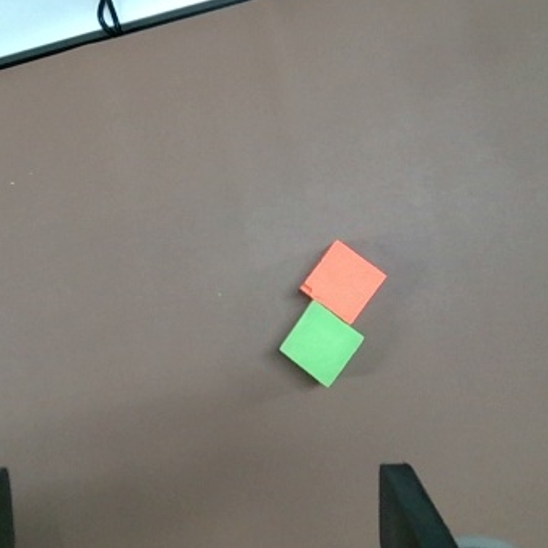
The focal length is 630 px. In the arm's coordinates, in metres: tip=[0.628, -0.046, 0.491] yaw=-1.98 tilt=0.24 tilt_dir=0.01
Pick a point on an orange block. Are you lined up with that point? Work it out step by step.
Orange block: at (343, 280)
Going straight down, the gripper lands at: (270, 349)
Error right in the picture ≈ 0.072 m
Error up in the picture ≈ 0.068 m
Picture right, in the arm's axes = (cos(yaw), sin(yaw)) = (cos(-1.98), sin(-1.98)) = (-0.398, -0.917)
Picture up, in the arm's axes = (-sin(yaw), cos(yaw)) = (0.917, -0.398)
Move = error right · picture right + error up · picture up = 0.072 · (-0.398, -0.917) + 0.068 · (0.917, -0.398) = (0.034, -0.093) m
Target = tip + move = (0.628, -0.046) + (0.034, -0.093) = (0.662, -0.139) m
Distance to move = √(0.034² + (-0.093)²) = 0.099 m
Lined up (within 0.02 m)? 0.099 ≥ 0.02, so no
